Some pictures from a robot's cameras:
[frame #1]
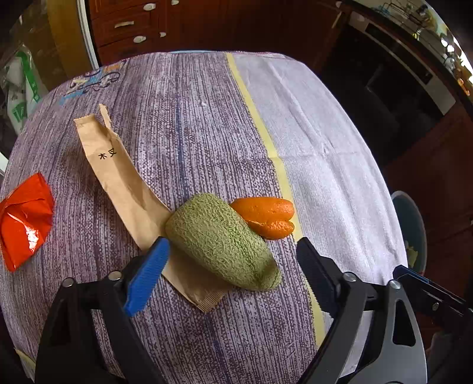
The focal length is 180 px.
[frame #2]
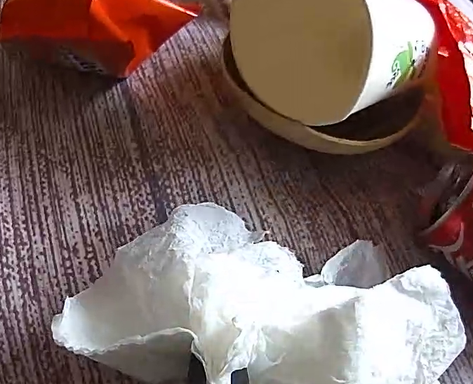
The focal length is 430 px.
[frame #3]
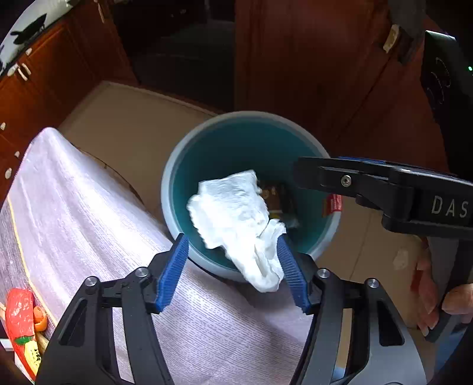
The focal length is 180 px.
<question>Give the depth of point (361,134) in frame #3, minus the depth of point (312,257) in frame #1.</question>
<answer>31.0 centimetres</answer>
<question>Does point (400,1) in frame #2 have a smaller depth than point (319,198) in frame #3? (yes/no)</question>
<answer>yes</answer>
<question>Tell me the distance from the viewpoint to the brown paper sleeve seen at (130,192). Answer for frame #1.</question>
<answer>12.9 centimetres</answer>
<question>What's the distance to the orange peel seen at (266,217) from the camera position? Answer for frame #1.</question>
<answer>12.5 centimetres</answer>
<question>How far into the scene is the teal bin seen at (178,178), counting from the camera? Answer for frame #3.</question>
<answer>22.9 centimetres</answer>
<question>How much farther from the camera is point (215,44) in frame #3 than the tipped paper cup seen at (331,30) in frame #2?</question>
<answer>25.1 centimetres</answer>
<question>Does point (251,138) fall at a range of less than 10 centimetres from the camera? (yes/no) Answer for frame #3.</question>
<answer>no</answer>
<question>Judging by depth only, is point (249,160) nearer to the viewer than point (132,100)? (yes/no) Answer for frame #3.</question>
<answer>yes</answer>
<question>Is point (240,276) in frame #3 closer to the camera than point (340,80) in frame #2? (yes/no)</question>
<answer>no</answer>
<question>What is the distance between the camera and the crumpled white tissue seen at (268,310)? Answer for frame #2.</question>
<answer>12.2 centimetres</answer>
